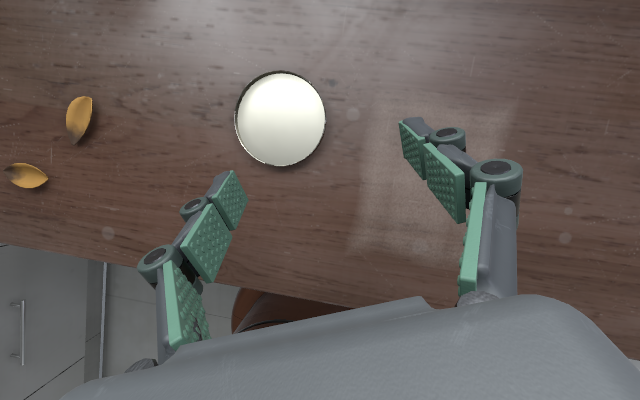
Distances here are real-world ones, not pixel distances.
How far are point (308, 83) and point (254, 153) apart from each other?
0.079 meters

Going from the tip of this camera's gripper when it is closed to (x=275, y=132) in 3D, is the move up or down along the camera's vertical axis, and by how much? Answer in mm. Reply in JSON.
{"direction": "up", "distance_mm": 44}

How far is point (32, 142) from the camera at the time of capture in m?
0.283

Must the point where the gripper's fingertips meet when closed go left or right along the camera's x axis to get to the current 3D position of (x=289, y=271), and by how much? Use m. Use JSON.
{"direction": "left", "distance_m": 0.029}

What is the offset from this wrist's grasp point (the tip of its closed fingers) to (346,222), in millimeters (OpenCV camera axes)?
(25, 38, 91)

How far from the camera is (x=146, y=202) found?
0.278 m

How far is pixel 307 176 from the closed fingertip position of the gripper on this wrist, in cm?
9.0

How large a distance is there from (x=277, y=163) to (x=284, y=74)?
0.257ft

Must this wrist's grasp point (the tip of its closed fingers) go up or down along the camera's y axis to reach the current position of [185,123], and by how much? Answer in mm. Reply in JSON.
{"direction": "up", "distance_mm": 55}

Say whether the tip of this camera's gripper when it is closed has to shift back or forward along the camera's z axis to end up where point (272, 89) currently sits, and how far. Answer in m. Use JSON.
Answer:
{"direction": "forward", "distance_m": 0.082}

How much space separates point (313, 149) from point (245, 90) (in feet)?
0.265

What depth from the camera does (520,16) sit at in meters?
0.226

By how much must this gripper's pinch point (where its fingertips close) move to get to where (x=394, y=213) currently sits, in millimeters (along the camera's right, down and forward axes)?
(68, 29, 85)

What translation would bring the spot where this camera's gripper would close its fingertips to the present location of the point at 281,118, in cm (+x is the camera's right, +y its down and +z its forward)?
(-3.4, -5.7, 8.4)

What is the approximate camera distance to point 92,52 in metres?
0.266

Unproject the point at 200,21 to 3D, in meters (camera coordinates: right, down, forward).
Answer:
(-0.107, -0.160, 0.253)

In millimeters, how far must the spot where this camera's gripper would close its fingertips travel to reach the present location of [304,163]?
91

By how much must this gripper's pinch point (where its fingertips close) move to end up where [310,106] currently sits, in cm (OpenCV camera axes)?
(-0.7, -6.6, 8.0)

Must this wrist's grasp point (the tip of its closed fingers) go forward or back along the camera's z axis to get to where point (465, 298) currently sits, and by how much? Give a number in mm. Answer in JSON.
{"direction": "back", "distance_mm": 118}

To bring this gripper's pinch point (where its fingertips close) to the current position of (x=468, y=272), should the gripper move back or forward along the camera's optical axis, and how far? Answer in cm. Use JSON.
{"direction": "back", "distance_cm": 10.1}
